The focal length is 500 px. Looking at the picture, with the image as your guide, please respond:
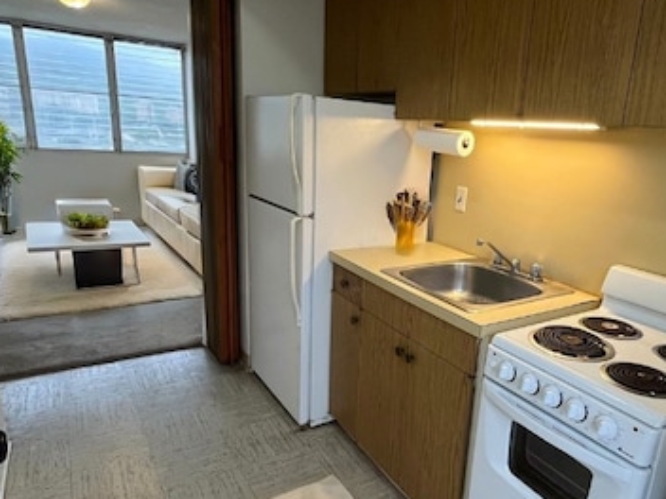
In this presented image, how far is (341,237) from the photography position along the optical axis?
7.72 feet

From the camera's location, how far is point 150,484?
7.08ft

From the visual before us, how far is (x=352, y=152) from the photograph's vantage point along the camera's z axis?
228 centimetres

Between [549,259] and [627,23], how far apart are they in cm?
93

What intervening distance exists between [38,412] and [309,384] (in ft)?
4.55

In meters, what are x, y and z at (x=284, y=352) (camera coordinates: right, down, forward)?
(-0.23, 0.54, 2.59)

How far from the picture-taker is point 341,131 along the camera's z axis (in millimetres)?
2237

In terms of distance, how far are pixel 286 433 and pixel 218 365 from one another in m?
0.90

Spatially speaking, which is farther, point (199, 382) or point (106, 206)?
point (106, 206)

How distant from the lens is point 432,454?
1735 millimetres

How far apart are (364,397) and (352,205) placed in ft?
2.89

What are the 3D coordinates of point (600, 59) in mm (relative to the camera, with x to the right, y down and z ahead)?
(767, -539, 1338)

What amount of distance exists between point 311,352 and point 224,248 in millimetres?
954

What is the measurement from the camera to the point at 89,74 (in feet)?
24.0

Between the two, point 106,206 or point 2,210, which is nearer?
point 106,206

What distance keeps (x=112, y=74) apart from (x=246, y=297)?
559cm

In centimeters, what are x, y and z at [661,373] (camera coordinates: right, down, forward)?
(86, 32, 116)

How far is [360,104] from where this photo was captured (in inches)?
88.6

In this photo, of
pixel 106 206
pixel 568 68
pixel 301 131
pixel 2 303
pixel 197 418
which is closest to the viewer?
pixel 568 68

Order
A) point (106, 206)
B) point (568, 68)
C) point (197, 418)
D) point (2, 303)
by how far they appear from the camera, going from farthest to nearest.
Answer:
point (106, 206), point (2, 303), point (197, 418), point (568, 68)

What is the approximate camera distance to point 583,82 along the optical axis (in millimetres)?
1385

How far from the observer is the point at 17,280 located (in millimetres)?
4822

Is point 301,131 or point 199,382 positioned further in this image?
point 199,382
